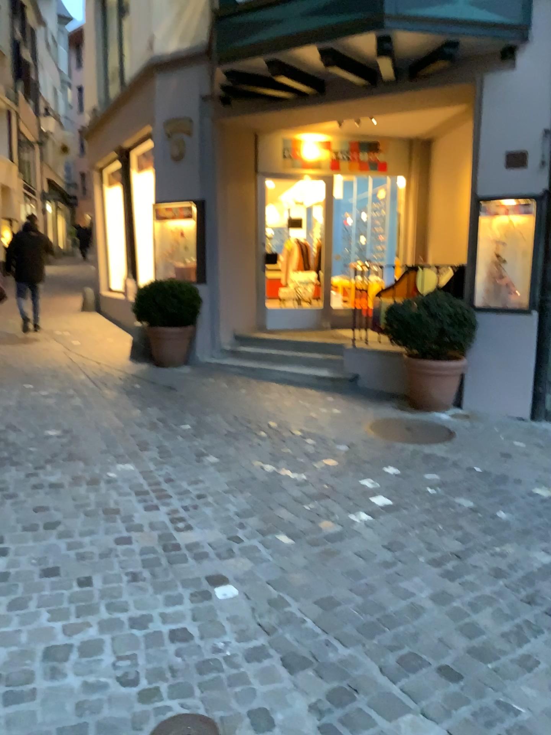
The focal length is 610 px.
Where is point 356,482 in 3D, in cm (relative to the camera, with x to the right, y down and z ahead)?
(49, 74, 364)

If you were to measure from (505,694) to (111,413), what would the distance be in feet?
12.1

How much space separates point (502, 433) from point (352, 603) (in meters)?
2.84

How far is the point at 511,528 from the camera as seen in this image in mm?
3094

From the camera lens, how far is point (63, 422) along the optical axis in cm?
462

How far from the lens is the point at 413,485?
3641 millimetres

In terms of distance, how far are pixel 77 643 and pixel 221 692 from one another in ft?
1.78

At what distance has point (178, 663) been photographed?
198 centimetres

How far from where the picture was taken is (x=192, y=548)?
277cm

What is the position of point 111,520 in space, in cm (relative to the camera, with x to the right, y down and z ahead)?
(-81, 80, 302)

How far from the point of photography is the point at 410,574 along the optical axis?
2.60 meters

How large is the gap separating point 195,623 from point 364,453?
2204 millimetres

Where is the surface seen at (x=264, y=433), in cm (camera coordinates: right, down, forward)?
(-8, 55, 452)

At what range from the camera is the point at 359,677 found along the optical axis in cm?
194

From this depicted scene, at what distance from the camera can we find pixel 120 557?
2658 mm

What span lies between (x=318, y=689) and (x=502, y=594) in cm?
98

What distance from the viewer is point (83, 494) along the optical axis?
10.9 feet
